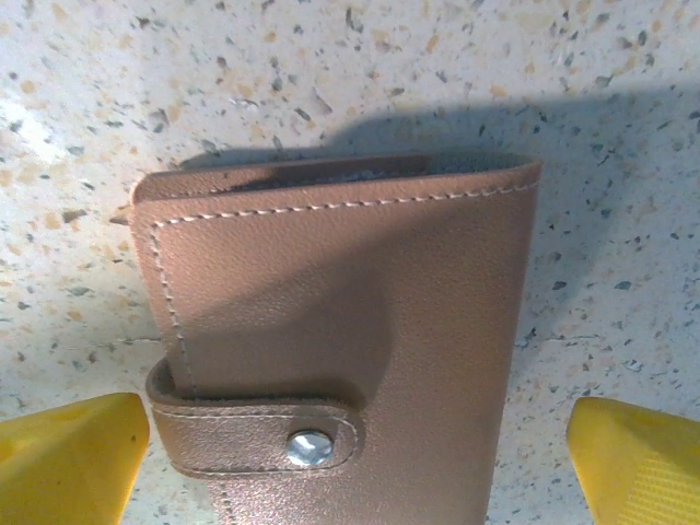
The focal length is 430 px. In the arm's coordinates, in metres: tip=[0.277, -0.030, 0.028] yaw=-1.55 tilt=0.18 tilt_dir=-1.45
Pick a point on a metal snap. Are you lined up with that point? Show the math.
Metal snap: at (308, 446)
Spot straight below the gripper: (355, 418)
Offset right in the picture ≈ -0.011 m
Offset up in the picture ≈ 0.004 m
Picture right, in the arm's axes = (cos(yaw), sin(yaw)) = (cos(-1.55), sin(-1.55)) = (0.021, -1.000)
Picture up, in the arm's axes = (-sin(yaw), cos(yaw)) = (1.000, 0.021)
Move = offset right × picture right + offset up × picture up = -0.011 × (0.021, -1.000) + 0.004 × (1.000, 0.021) = (0.004, 0.011) m
Goal = tip + move = (0.277, -0.030) + (0.004, 0.011) = (0.281, -0.019) m
Length of the move = √(0.004² + 0.011²) = 0.012 m
Lined up (within 0.02 m)? 0.012 < 0.02, so yes
